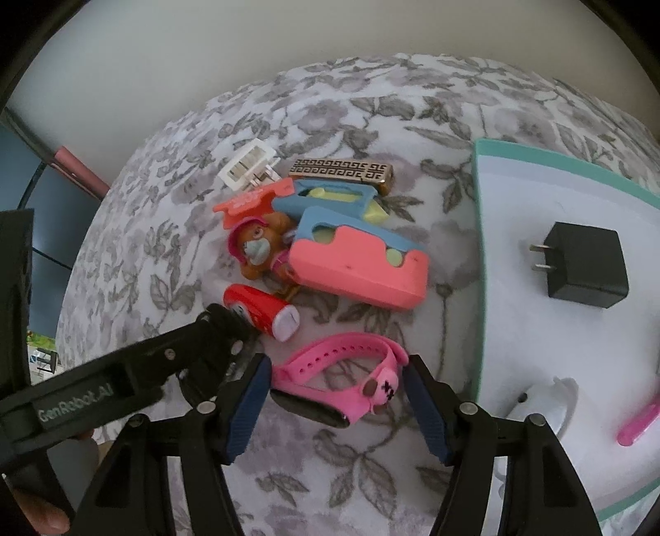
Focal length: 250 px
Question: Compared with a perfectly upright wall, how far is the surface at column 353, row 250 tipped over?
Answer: Approx. 58 degrees.

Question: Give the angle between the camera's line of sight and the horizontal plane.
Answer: Approx. 60 degrees.

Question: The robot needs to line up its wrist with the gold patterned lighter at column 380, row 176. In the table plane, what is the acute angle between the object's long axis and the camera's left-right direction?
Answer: Approx. 25 degrees.

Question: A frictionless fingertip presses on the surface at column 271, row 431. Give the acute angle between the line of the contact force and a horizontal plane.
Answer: Approx. 90 degrees.

